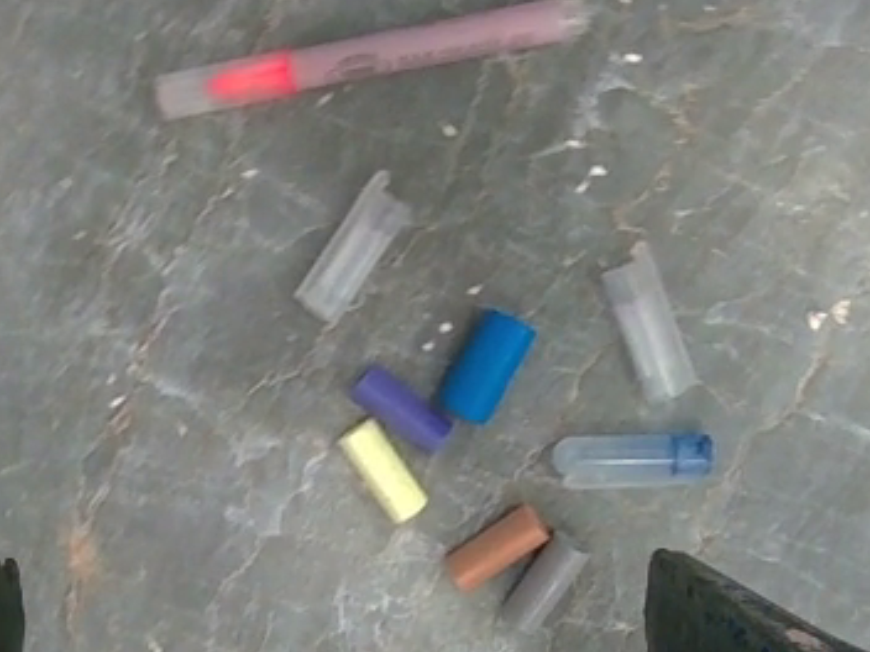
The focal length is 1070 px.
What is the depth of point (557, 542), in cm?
31.2
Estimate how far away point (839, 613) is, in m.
0.314
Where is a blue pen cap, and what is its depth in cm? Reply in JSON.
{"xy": [498, 346], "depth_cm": 29.9}
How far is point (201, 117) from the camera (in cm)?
30.9
